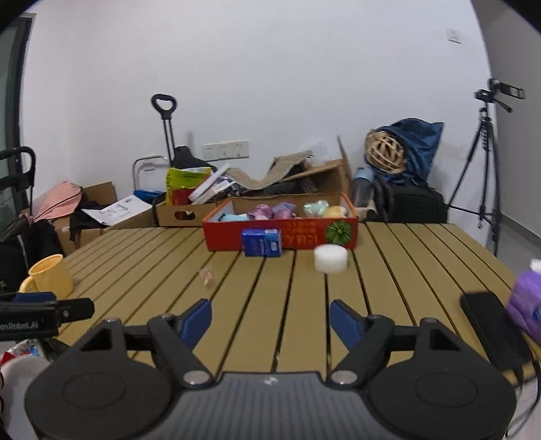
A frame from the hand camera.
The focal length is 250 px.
Side to side, the width of the white round sponge is about 0.06 m.
The depth at the blue tissue pack is 0.49 m.
Between the red box and the white round sponge, the one closer to the camera is the white round sponge.
